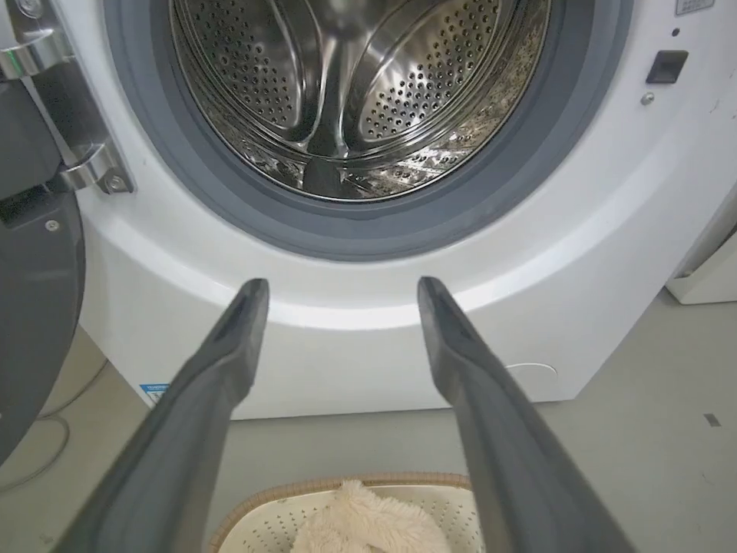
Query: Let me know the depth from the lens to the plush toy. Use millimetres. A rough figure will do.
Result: 338mm
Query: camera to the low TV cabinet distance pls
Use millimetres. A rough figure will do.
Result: This image doesn't seem to have a low TV cabinet in it.
